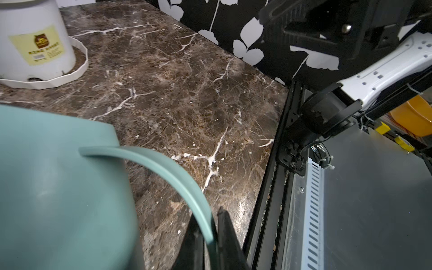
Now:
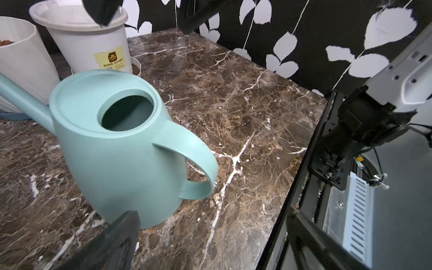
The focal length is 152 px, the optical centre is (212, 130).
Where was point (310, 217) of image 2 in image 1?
[279, 205]
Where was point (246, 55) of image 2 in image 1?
[213, 38]
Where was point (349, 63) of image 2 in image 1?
[307, 54]
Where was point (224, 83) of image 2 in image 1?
[192, 73]
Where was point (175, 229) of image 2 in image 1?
[155, 248]
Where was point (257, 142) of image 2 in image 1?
[231, 138]
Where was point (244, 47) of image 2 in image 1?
[210, 29]
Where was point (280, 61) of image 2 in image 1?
[247, 48]
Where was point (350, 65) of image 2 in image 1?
[308, 56]
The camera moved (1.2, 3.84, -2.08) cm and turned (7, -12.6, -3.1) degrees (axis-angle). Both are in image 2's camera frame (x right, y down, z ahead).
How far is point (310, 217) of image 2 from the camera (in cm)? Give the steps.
Same point in image 1: (279, 205)
Lens distortion: small, but non-square pixels can throw off triangulation
Estimated depth ~ 27.0 cm
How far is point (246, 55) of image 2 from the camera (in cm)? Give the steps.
Same point in image 1: (213, 38)
Lens distortion: small, but non-square pixels can throw off triangulation
Estimated depth ~ 71.1 cm
